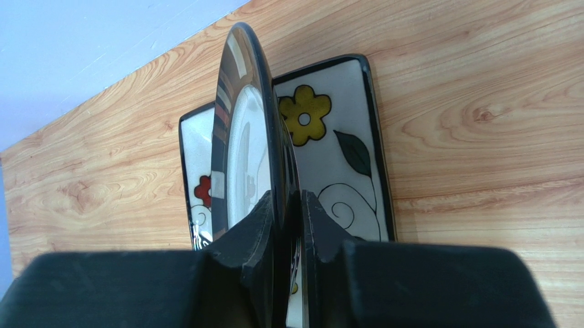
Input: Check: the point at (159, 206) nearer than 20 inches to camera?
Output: Yes.
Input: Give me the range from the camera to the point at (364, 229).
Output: 8.4 inches.
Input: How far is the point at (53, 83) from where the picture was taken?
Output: 15.7 inches.
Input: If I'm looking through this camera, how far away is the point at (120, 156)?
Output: 16.7 inches.
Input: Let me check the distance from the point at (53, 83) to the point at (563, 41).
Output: 20.9 inches.
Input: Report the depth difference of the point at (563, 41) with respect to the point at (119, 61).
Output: -8.0 inches.
